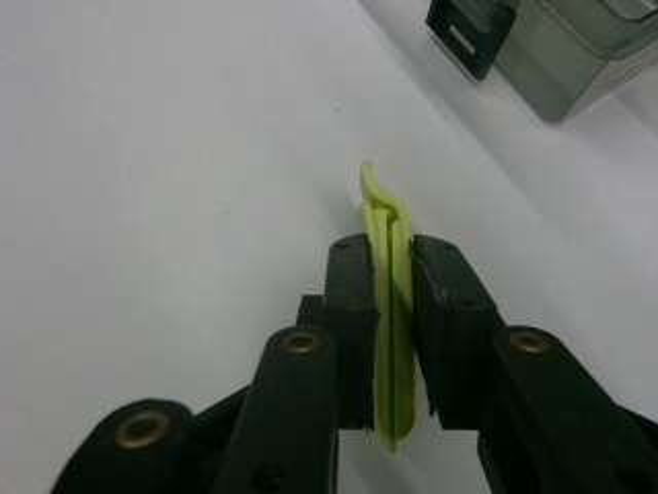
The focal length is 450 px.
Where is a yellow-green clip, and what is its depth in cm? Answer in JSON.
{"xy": [389, 309], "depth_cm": 8.8}
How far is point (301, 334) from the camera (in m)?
0.068
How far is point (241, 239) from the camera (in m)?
0.124
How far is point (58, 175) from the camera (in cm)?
13.0
